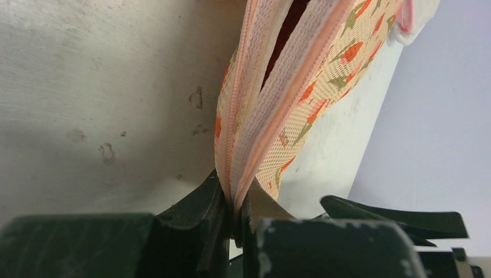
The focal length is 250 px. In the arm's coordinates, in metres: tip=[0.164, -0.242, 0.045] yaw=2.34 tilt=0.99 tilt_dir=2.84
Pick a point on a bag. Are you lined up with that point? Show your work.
Bag: pixel (311, 43)
Spot straight below the gripper: (195, 153)
Gap right in the picture ≈ -0.017 m (as if seen from straight overhead; perspective puts the point's pixel right of the landing spot)
Gap up in the picture ≈ 0.075 m
Picture right, in the arm's axes = (cos(yaw), sin(yaw)) = (cos(2.34), sin(2.34)) = (-0.696, 0.718)
Picture up, in the arm's axes = (-sin(yaw), cos(yaw)) = (-0.718, -0.696)
Move = gap right × picture right + gap up × picture up = -0.017 × (-0.696, 0.718) + 0.075 × (-0.718, -0.696) = (-0.042, -0.064) m
Target = tip + move = (0.164, -0.242) + (-0.042, -0.064) = (0.122, -0.306) m
Length of the move = √((-0.042)² + (-0.064)²) = 0.077 m
Lined up (within 0.02 m)? 0.077 ≥ 0.02, so no
